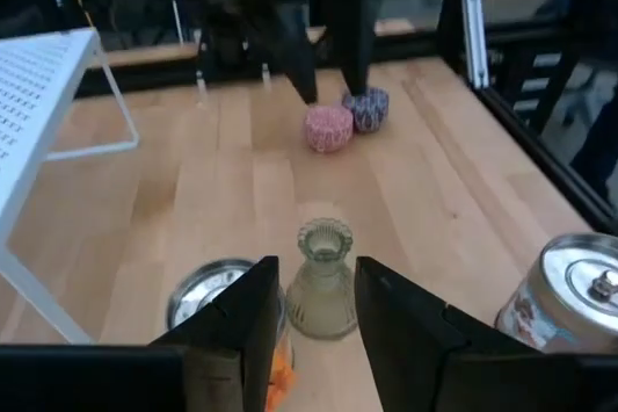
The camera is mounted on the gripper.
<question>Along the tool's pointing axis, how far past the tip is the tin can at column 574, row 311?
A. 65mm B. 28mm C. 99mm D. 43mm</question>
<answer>C</answer>
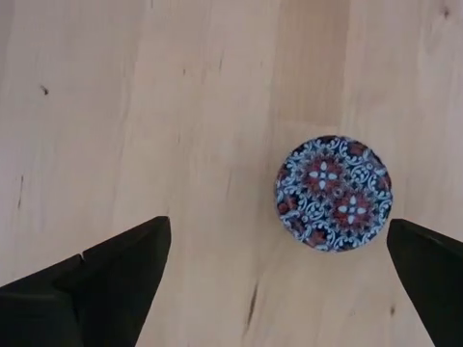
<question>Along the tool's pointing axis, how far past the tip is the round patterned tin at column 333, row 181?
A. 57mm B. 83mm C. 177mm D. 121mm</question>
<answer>A</answer>
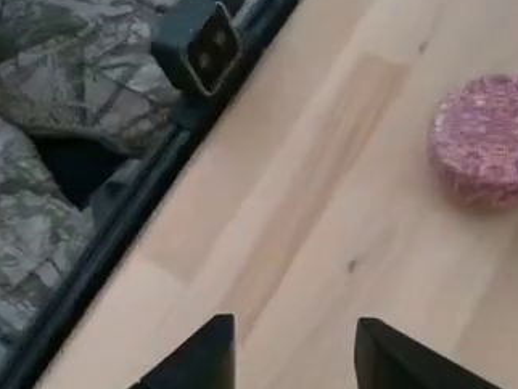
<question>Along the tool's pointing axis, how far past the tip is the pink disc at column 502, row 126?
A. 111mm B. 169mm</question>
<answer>B</answer>
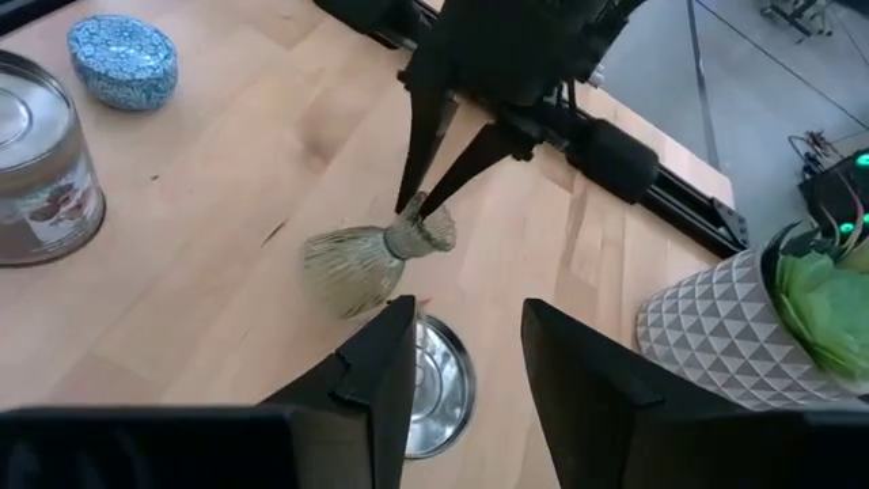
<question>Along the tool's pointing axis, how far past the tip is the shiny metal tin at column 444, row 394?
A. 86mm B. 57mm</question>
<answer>A</answer>
